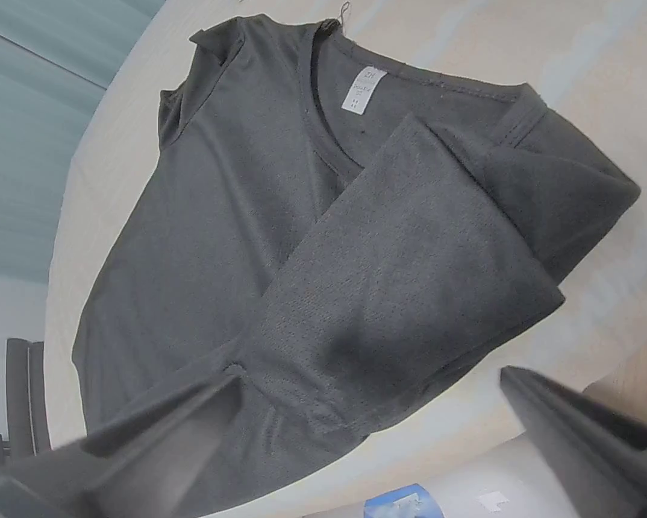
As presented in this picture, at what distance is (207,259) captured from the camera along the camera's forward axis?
0.789 feet

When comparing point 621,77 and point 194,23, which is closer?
point 621,77

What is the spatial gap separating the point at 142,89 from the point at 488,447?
0.786m

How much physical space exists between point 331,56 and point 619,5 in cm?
18.5

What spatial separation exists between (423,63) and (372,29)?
61 millimetres

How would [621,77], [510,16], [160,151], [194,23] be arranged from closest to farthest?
[621,77] → [510,16] → [160,151] → [194,23]

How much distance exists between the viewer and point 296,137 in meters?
0.204

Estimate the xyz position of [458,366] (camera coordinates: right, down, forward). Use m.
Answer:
(0.053, 0.045, 0.117)

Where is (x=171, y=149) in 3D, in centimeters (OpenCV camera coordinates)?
(-17.6, -12.0, 32.9)

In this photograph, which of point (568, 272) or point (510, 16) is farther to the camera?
point (510, 16)

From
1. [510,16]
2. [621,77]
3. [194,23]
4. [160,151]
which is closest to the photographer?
[621,77]

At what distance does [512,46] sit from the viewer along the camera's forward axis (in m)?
0.118

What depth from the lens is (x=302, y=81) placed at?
0.205 metres

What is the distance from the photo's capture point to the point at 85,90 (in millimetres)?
1230

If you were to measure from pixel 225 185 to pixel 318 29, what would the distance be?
0.467 ft

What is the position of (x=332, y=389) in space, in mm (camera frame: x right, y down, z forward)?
(3, 58, 137)

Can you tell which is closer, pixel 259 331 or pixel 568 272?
pixel 568 272

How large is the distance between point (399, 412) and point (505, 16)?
0.685ft

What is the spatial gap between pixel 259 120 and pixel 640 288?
260 millimetres

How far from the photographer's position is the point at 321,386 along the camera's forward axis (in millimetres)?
137

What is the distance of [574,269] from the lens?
9.9 cm

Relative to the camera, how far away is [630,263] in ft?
0.282

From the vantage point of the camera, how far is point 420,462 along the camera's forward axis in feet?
0.455
